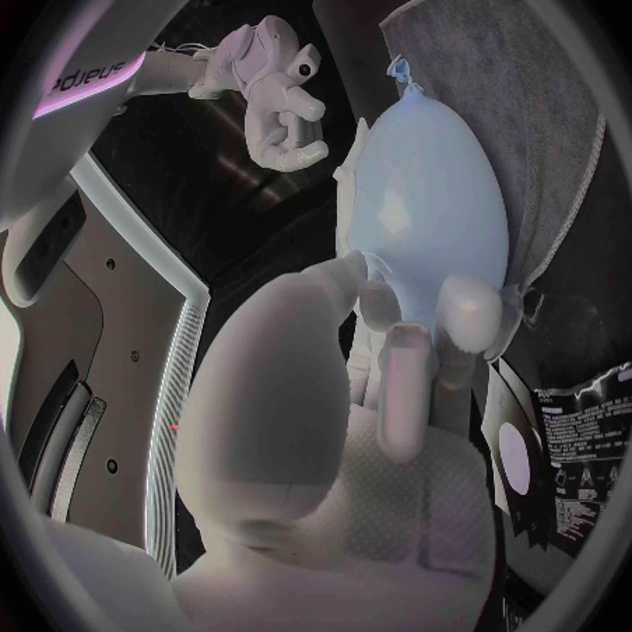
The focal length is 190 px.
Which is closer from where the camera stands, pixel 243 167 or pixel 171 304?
pixel 243 167

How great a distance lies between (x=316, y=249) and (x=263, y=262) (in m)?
0.417

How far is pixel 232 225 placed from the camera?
1169 millimetres

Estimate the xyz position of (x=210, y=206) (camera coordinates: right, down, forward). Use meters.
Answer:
(-0.672, -0.555, 1.032)

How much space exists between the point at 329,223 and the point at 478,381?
1.046m

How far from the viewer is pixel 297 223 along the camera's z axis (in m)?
1.245

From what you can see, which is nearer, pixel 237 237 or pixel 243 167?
pixel 243 167

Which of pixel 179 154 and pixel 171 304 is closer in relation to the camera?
pixel 179 154

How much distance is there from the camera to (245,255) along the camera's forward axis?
137.1 centimetres

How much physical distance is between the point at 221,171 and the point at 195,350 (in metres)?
1.079

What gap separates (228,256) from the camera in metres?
1.351

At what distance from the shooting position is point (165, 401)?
1.083 meters

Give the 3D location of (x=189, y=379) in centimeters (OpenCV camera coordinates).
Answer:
(-98.8, 39.4, 127.3)

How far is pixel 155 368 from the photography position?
41.98 inches

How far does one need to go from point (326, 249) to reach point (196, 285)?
1.113 metres

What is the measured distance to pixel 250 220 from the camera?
1.165 metres

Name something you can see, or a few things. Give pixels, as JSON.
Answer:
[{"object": "balloon", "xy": [427, 175]}]

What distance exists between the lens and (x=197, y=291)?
1.419 metres
